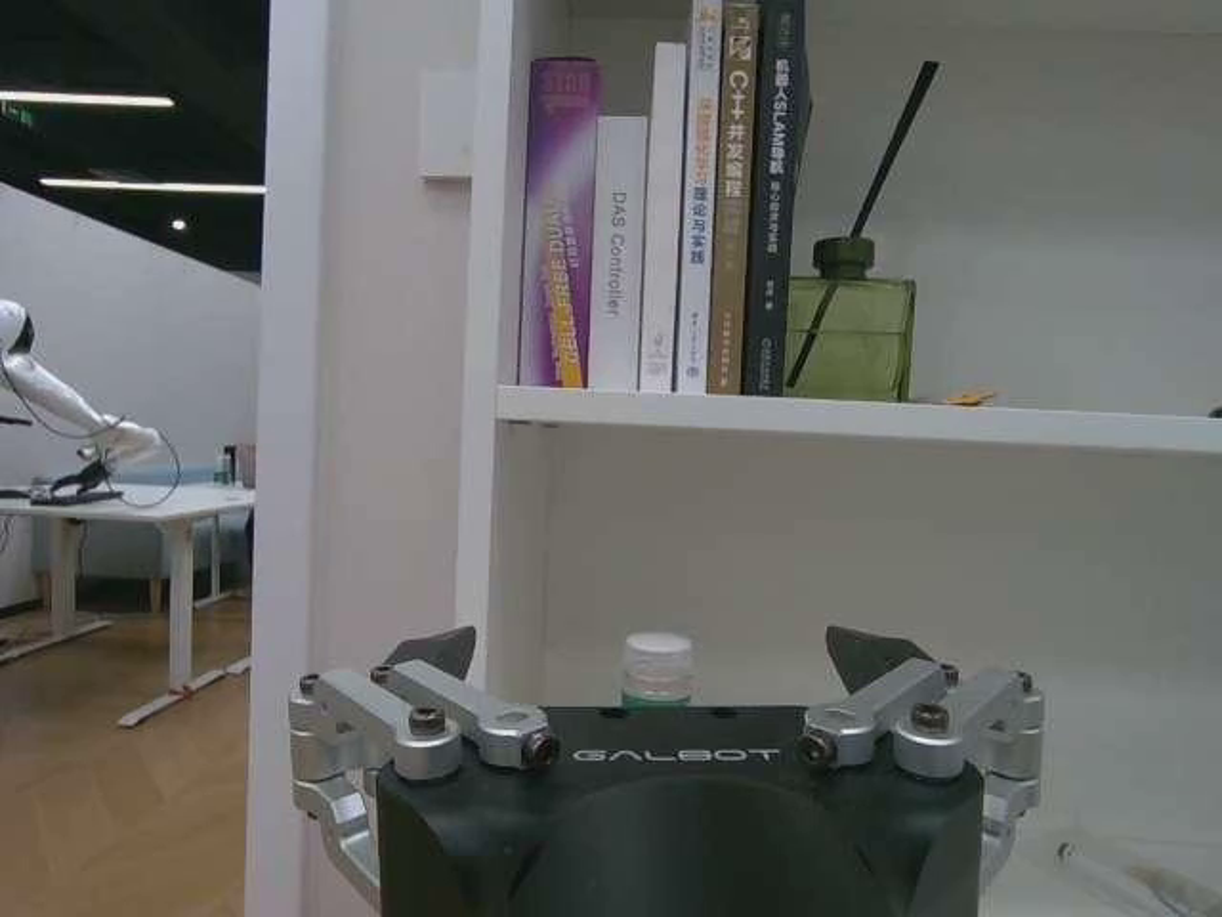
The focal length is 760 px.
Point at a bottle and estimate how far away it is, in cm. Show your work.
Position in the image: (659, 679)
Edges: (623, 669), (692, 669)
Size in the image = 692 − 623 = 69 px
Real size ≈ 3.9 cm
Distance = focal length × real size / size in the image = 760 × 3.9 / 69 = 43.0 cm
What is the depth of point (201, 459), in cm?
444.3
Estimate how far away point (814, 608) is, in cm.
63.7
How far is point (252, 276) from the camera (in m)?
5.602
